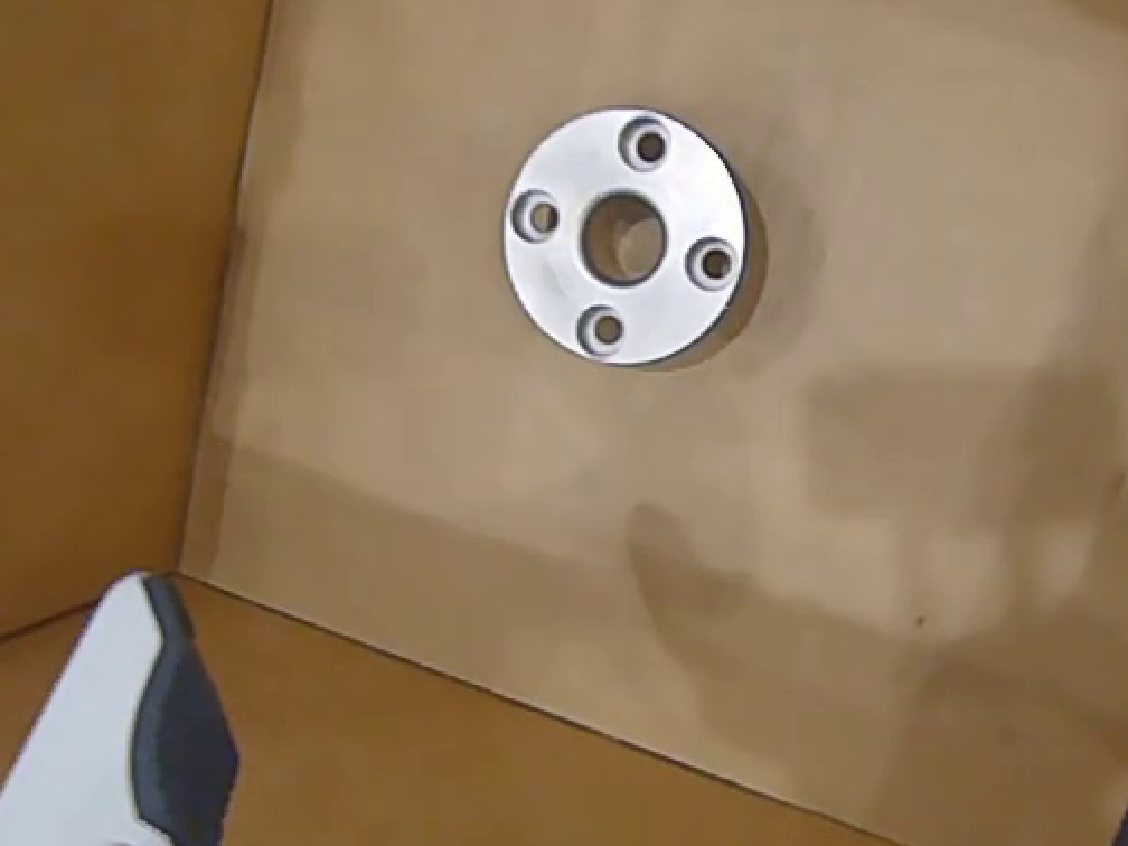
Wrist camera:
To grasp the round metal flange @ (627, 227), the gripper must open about 5.9 centimeters.
